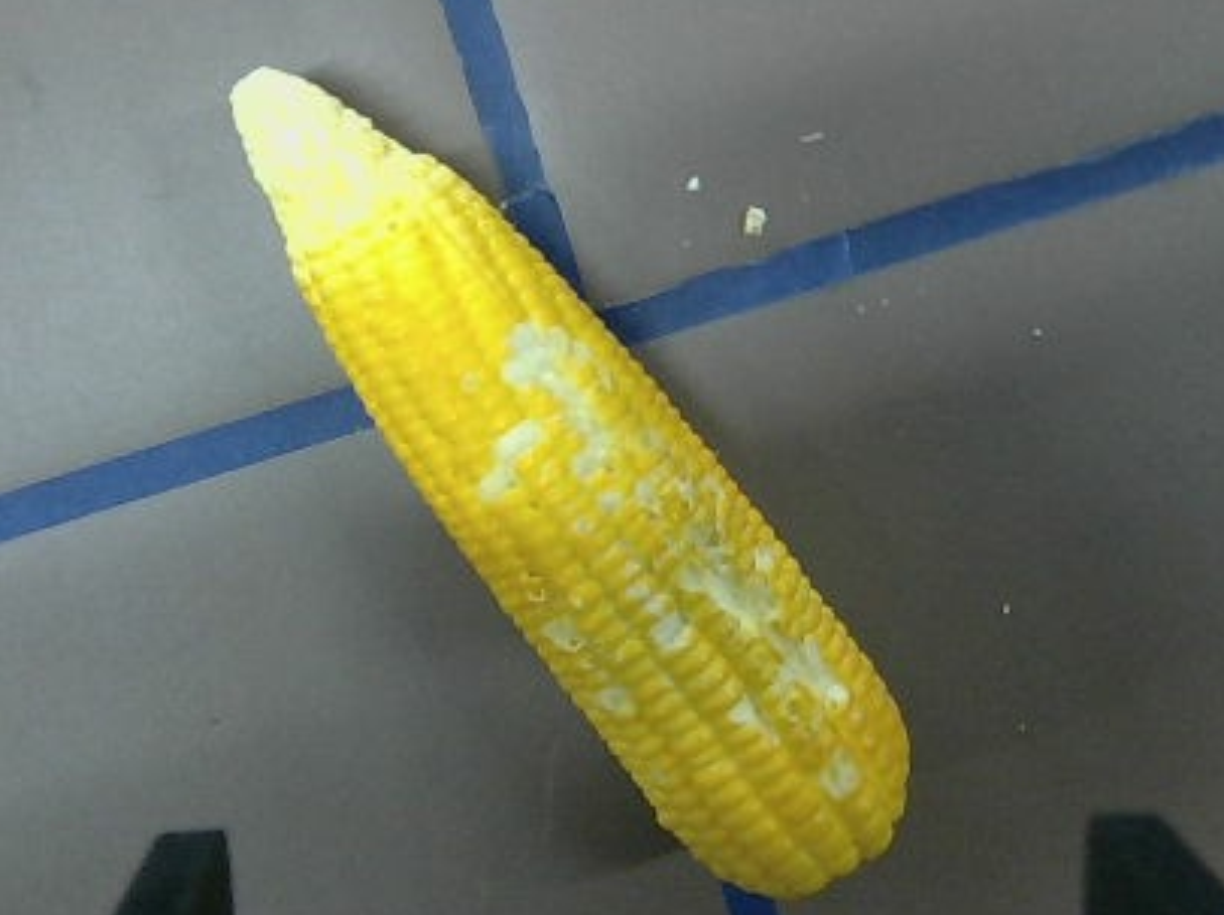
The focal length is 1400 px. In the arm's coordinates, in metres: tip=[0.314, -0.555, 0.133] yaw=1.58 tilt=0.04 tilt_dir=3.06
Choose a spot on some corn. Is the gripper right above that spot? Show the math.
Corn: pixel (605, 526)
Where the gripper would land: (609, 639)
Gap right in the image: about 0.000 m
Gap up in the image: about 0.021 m
Image right, in the arm's axes = (cos(yaw), sin(yaw)) = (cos(1.58), sin(1.58)) = (-0.009, 1.000)
Image up, in the arm's axes = (-sin(yaw), cos(yaw)) = (-1.000, -0.009)
Move = gap right * image right + gap up * image up = 0.000 * (-0.009, 1.000) + 0.021 * (-1.000, -0.009) = (-0.021, 0.000) m
New position = tip + move = (0.314, -0.555) + (-0.021, 0.000) = (0.293, -0.555) m
Distance to move = sqrt((-0.021)^2 + 0.000^2) = 0.021 m
Lined up (within 0.02 m)? 0.021 >= 0.02, so no
